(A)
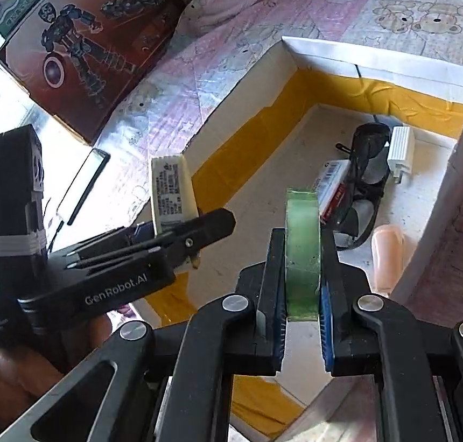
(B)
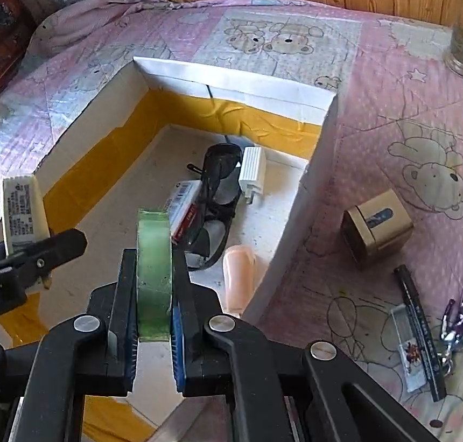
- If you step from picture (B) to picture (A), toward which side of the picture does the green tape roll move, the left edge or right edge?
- Right edge.
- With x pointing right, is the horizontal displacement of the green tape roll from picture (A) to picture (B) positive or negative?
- Negative.
